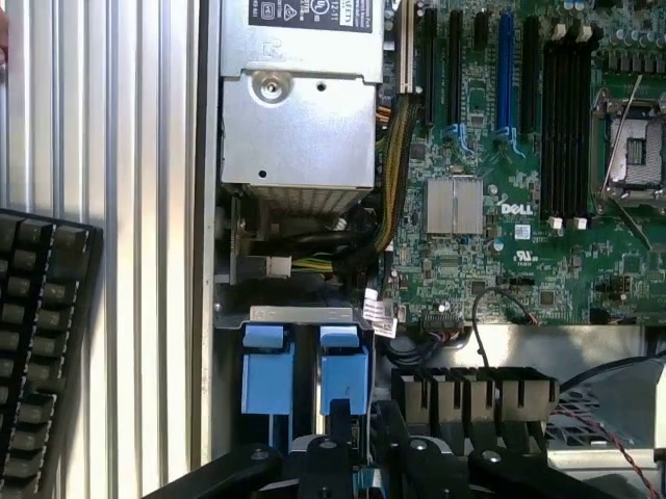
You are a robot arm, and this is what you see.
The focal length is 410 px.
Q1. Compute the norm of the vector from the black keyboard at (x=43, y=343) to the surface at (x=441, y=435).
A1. 27.3 cm

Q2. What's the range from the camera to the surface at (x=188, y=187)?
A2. 32.7 cm

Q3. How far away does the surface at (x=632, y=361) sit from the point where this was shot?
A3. 27.8 cm

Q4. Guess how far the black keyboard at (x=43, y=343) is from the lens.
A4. 28.2 cm

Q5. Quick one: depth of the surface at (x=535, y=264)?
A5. 32.3 cm

